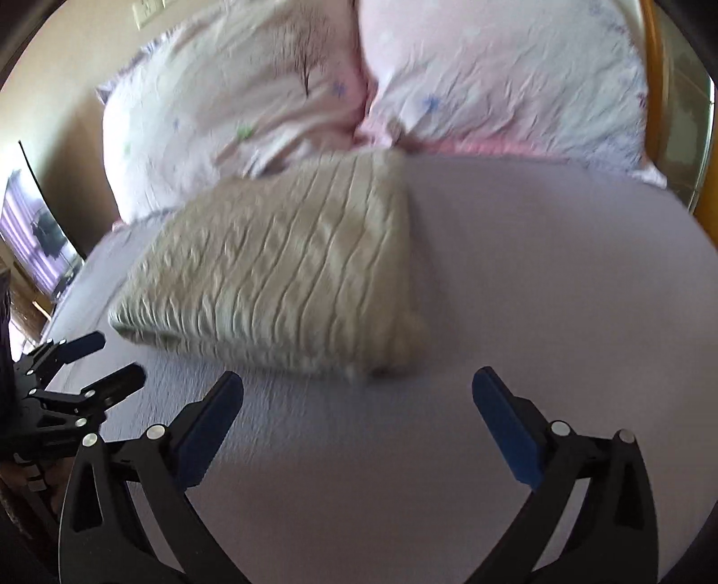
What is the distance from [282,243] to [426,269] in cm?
9.4

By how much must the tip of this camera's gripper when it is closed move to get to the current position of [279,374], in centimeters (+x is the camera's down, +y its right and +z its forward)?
(1.1, -4.7, 2.3)

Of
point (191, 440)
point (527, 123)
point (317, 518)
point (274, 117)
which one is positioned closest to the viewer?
point (191, 440)

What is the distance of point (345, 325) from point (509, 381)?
8.8cm

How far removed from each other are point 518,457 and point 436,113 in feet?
1.03

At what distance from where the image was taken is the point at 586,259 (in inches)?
6.28

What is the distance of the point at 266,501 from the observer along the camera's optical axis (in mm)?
103

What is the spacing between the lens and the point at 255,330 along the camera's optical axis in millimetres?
120

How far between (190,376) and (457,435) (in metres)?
0.17

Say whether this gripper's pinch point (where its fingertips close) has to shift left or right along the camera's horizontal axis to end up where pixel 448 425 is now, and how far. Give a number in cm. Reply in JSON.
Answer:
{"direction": "right", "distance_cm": 4.1}

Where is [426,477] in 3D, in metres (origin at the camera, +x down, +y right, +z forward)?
(0.083, 0.031, 0.102)

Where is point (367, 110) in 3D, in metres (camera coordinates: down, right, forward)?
(-0.233, 0.011, 0.302)

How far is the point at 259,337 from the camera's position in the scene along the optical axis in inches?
4.73

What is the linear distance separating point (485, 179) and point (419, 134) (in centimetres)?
9.6

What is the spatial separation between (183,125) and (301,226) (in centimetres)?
29.7

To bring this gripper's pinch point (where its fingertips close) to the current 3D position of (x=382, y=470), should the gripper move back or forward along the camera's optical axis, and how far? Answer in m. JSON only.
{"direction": "back", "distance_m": 0.021}

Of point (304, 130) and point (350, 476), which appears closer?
point (350, 476)

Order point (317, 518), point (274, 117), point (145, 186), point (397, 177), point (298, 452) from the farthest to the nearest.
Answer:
point (145, 186) → point (274, 117) → point (397, 177) → point (298, 452) → point (317, 518)

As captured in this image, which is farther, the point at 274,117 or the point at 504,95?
the point at 274,117

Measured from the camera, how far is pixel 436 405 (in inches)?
4.87

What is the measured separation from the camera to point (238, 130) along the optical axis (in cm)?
28.2

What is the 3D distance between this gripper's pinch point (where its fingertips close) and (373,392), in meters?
0.02

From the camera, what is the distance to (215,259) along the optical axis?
0.496 ft

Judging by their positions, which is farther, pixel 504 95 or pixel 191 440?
pixel 504 95

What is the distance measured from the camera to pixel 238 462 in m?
0.12

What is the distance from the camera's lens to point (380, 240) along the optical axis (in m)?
0.14

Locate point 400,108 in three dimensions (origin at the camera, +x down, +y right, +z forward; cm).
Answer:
(-21.0, 4.8, 26.4)
